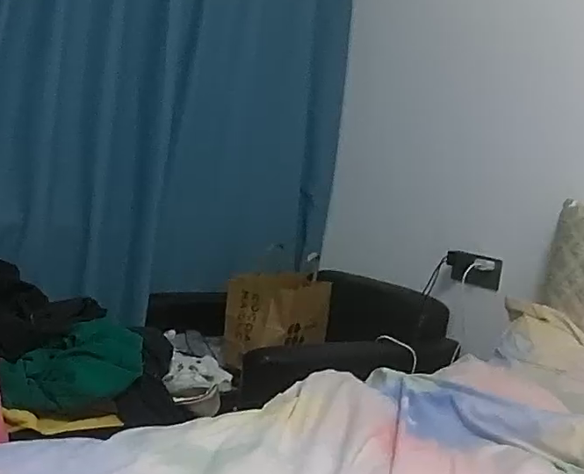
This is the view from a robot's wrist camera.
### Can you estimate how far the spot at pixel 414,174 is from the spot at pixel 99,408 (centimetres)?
It's about 116.1 centimetres.

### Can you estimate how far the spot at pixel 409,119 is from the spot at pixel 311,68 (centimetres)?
It's about 38.1 centimetres.

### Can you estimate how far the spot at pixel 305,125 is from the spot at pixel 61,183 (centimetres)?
It's about 81.9 centimetres.

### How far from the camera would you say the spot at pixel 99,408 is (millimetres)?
Depth: 1331 millimetres.

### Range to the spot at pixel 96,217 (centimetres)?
Around 181.6 centimetres.

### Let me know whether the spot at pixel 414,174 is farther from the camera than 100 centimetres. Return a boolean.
true

